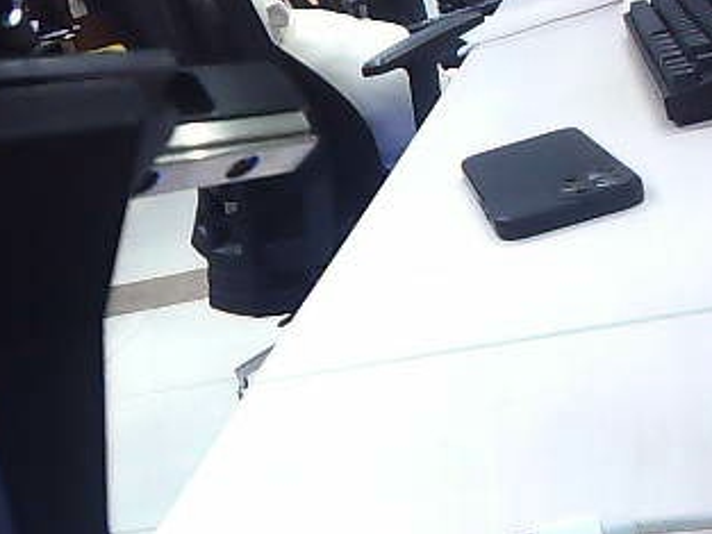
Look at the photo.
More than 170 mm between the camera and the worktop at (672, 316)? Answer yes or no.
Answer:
Yes
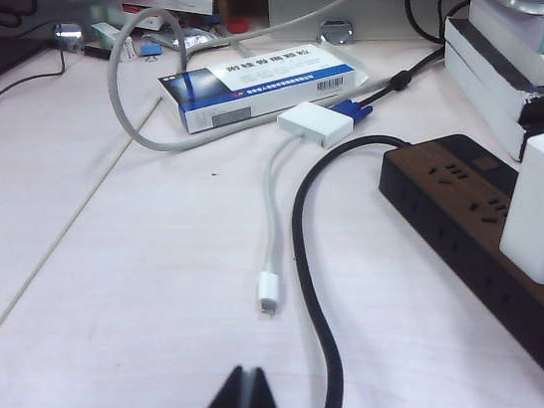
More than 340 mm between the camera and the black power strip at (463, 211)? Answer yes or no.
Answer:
No
